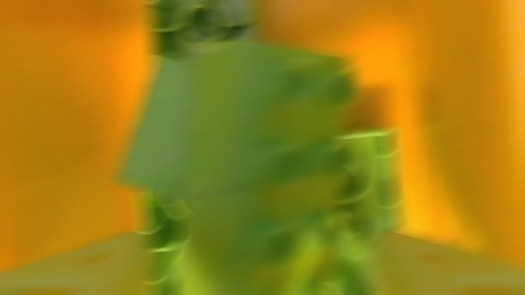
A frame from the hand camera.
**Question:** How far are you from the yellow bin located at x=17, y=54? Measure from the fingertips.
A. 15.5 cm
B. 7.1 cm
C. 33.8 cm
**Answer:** B

